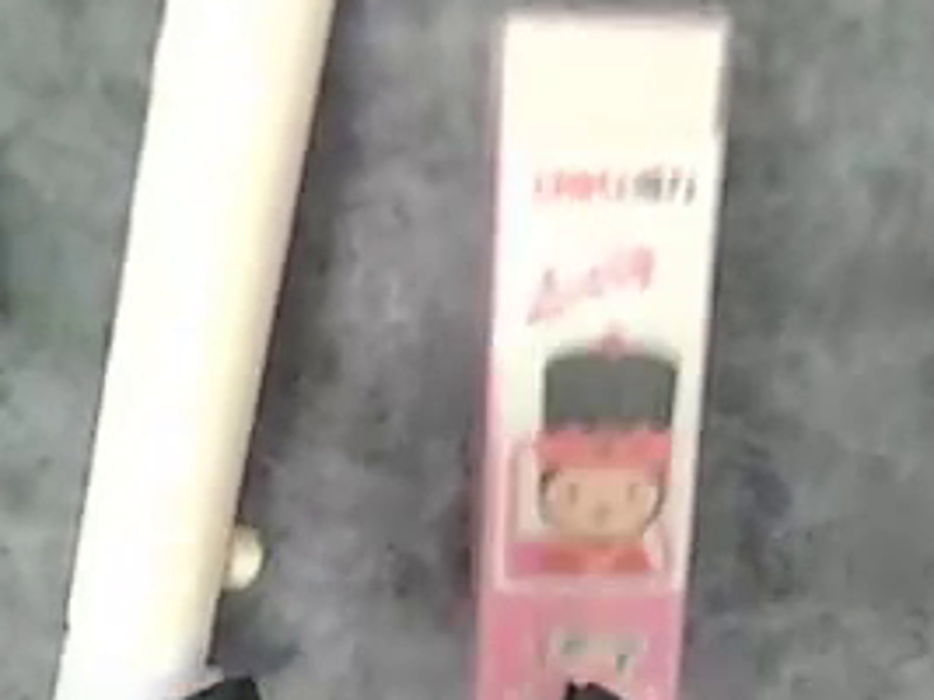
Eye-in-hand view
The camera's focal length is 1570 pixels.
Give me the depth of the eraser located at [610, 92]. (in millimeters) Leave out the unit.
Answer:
108
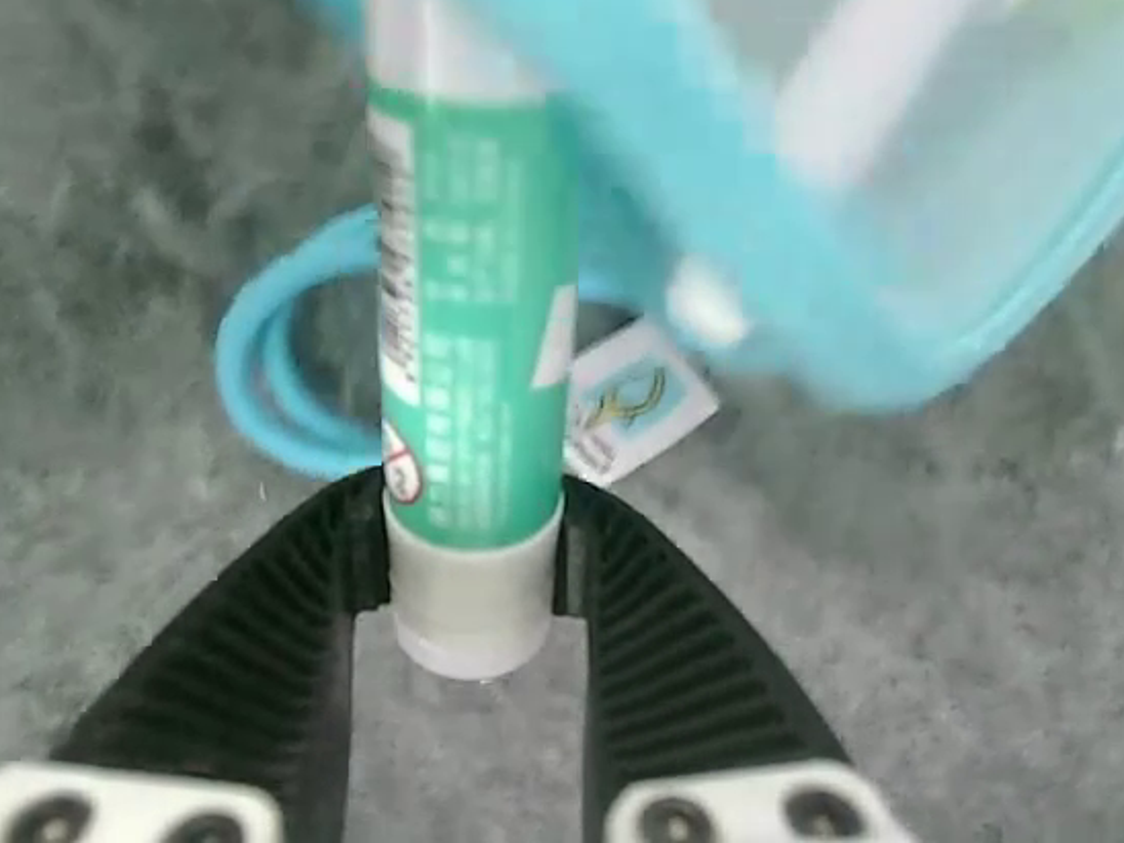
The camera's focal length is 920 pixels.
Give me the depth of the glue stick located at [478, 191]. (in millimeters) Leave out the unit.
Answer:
91
